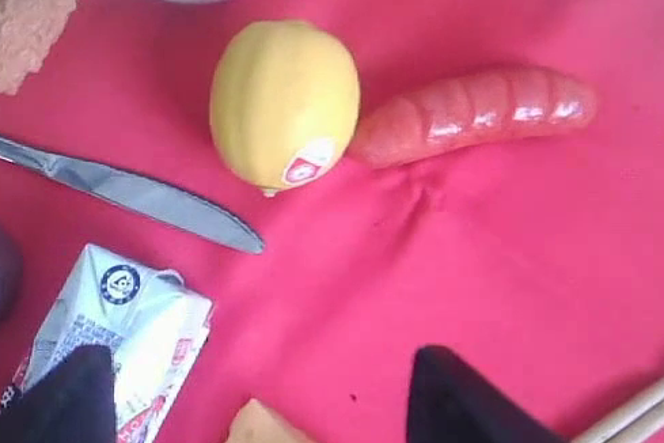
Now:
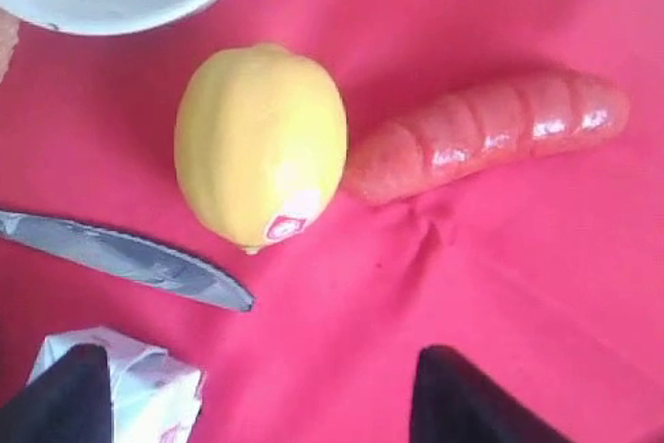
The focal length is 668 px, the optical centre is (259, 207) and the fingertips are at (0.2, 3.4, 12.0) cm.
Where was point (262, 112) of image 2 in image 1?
[290, 70]
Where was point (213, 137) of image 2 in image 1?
[249, 85]
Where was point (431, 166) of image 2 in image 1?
[428, 135]
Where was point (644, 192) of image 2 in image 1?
[605, 177]
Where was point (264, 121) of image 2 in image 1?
[293, 74]
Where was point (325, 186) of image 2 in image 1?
[339, 138]
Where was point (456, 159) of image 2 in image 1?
[450, 131]
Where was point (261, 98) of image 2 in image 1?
[290, 59]
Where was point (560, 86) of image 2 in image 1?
[540, 77]
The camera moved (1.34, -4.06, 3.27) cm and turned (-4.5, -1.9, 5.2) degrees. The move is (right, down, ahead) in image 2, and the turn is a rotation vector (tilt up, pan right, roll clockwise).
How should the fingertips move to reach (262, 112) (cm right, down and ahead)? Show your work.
Match in image 1: (290, 70)
Lens distortion: small
With the camera's turn undone = (290, 70) rotated by (4.5, 1.9, -5.2) degrees = (298, 11)
Disparity in y = 11 − 112 = -101 px
Pixels from centre = 11 − 207 = -196 px
Depth = (focal length × move down − pixels from centre × move ahead) / disparity = (668 × (-4.06) − (-196) × 3.27) / (-101) = (-2712.08 − (-640.92)) / (-101) = -2071.16 / (-101) = 20.5 cm
Right of the camera = (x − centre x) × depth / focal length = (262 − 259) × 20.5 / 668 = 0.1 cm
Down from the camera = (y − centre y) × depth / focal length = (112 − 207) × 20.5 / 668 = -2.9 cm
From the fingertips = (right, down, depth) − fingertips = (0.1, -2.9, 20.5) − (0.2, 3.4, 12.0) = (-0.1, -6.3, 8.5) cm
If I closed now, would that point be between the fingertips? no
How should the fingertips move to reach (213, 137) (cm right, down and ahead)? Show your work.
Match in image 1: (249, 85)
Lens distortion: small
With the camera's turn undone = (249, 85) rotated by (4.5, 1.9, -5.2) degrees = (258, 30)
Disparity in y = 30 − 137 = -107 px
Pixels from centre = 30 − 207 = -177 px
Depth = (focal length × move down − pixels from centre × move ahead) / disparity = (668 × (-4.06) − (-177) × 3.27) / (-107) = (-2712.08 − (-578.79)) / (-107) = -2133.29 / (-107) = 19.9 cm
Right of the camera = (x − centre x) × depth / focal length = (213 − 259) × 19.9 / 668 = -1.4 cm
Down from the camera = (y − centre y) × depth / focal length = (137 − 207) × 19.9 / 668 = -2.1 cm
From the fingertips = (right, down, depth) − fingertips = (-1.4, -2.1, 19.9) − (0.2, 3.4, 12.0) = (-1.6, -5.5, 7.9) cm
If I closed now, would that point be between the fingertips? no
